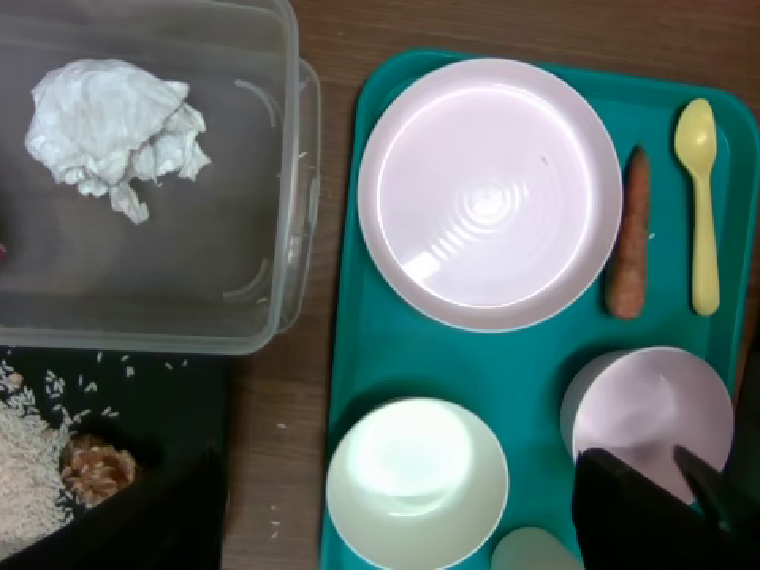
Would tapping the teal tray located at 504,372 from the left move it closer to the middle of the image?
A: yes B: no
B
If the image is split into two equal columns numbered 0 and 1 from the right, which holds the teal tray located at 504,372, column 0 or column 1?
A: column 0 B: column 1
A
